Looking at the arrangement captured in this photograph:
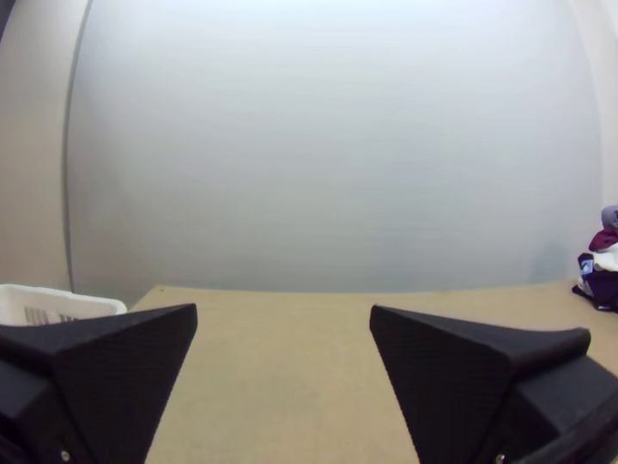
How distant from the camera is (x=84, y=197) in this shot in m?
0.628

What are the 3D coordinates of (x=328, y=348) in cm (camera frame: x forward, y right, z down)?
(36.4, 2.7, 15.1)

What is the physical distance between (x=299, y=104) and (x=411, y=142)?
0.914 ft

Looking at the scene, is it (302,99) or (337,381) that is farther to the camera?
(302,99)

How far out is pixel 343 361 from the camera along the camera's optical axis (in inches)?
13.21

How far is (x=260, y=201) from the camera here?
66.3 centimetres

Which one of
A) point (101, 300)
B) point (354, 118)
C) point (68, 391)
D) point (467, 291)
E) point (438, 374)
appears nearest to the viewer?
point (68, 391)

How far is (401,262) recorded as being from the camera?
2.320 ft

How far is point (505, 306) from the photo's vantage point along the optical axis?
0.495m

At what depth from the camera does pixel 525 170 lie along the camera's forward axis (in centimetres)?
69.4

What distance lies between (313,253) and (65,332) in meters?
0.647

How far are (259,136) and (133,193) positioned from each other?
34.5cm

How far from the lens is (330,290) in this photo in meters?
0.704

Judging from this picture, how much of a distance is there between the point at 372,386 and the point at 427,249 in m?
0.495

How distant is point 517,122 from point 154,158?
998 mm

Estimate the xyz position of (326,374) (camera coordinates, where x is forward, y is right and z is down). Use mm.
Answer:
(308, 22, 160)

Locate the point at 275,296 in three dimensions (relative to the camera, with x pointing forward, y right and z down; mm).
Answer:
(531, -60, 117)

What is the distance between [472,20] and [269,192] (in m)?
0.791

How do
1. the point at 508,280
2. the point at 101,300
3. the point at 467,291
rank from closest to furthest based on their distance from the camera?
1. the point at 101,300
2. the point at 467,291
3. the point at 508,280

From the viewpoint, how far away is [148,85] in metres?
0.598

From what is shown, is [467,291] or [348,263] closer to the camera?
[467,291]

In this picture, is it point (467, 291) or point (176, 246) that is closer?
point (467, 291)

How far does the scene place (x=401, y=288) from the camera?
71.7cm
